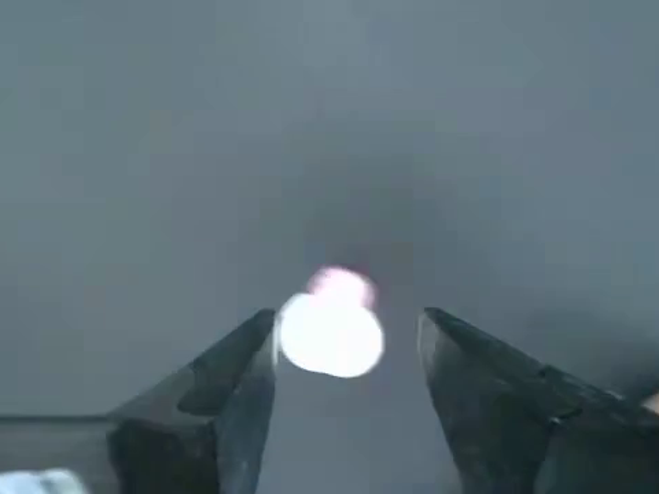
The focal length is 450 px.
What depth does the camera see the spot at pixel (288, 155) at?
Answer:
20.3 centimetres
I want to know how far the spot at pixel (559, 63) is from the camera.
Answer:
18.6 centimetres
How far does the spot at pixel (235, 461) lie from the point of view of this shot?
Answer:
6.7 centimetres
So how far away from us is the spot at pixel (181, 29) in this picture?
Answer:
19.8 centimetres
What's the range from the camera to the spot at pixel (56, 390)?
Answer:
23.7 centimetres
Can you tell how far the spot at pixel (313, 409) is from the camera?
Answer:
22.3 centimetres
